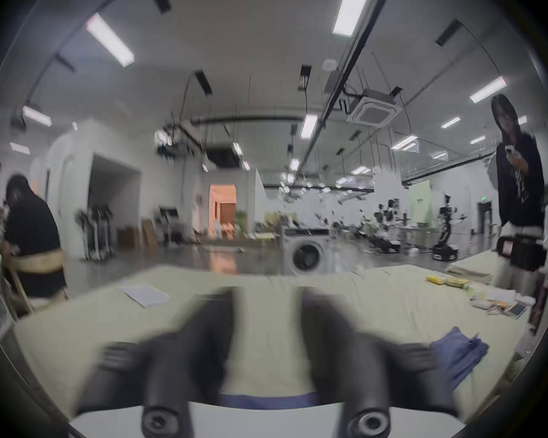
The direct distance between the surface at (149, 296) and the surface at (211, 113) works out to 7.46 m.
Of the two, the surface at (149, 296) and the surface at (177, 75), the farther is the surface at (177, 75).
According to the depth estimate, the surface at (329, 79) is 4.18 m from the camera.
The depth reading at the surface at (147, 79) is 3.43 m.
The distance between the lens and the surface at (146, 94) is 4.15 m.
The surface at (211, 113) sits 6.06 m from the camera.
